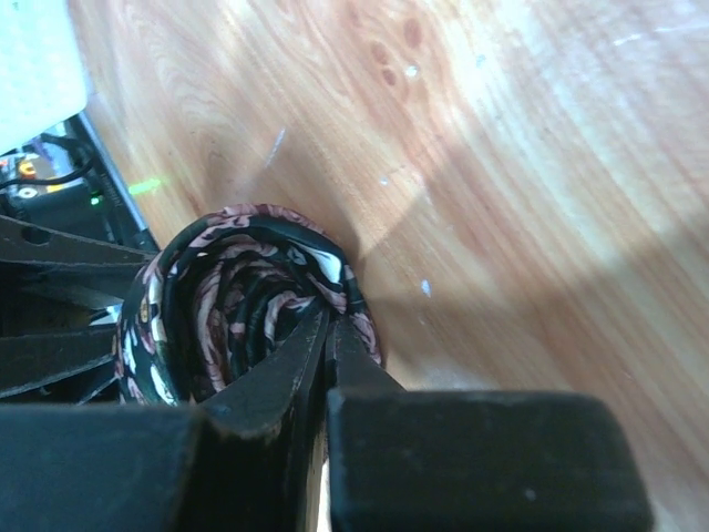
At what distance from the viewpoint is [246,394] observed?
0.08m

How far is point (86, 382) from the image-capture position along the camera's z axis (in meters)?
0.18

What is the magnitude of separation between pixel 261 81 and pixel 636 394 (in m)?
0.13

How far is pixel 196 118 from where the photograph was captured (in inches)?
7.79

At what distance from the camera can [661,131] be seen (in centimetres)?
6.6

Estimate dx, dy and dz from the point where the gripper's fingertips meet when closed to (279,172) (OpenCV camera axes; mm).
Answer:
(-17, -48, 9)

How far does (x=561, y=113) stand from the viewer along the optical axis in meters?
0.08

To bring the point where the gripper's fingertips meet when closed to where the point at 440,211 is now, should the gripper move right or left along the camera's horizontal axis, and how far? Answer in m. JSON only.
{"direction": "right", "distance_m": 0.027}

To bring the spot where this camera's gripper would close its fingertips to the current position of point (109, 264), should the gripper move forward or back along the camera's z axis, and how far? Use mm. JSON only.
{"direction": "forward", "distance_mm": 35}

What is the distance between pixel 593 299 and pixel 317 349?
0.191ft

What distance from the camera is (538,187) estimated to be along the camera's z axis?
0.277 ft

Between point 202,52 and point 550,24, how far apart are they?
5.37 inches

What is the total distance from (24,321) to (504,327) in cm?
18.1

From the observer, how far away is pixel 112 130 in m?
0.33

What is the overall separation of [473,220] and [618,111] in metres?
0.04

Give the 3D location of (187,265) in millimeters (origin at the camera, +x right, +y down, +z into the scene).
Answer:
(-46, 0, 130)

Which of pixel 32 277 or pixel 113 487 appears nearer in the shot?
pixel 113 487

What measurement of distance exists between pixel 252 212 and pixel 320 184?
0.02 metres

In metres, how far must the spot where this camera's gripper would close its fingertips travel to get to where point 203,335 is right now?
0.04

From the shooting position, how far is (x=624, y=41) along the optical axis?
0.07m

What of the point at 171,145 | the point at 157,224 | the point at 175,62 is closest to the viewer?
the point at 175,62

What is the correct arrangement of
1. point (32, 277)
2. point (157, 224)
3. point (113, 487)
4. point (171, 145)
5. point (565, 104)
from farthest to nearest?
point (157, 224)
point (171, 145)
point (32, 277)
point (565, 104)
point (113, 487)

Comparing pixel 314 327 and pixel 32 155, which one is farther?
pixel 32 155

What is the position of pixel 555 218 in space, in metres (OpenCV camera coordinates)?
(0.035, -0.008, 0.084)

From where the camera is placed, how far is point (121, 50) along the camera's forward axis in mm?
245

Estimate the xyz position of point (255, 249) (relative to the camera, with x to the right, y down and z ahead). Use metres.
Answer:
(-0.029, -0.005, 0.141)

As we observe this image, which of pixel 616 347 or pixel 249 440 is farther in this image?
pixel 616 347
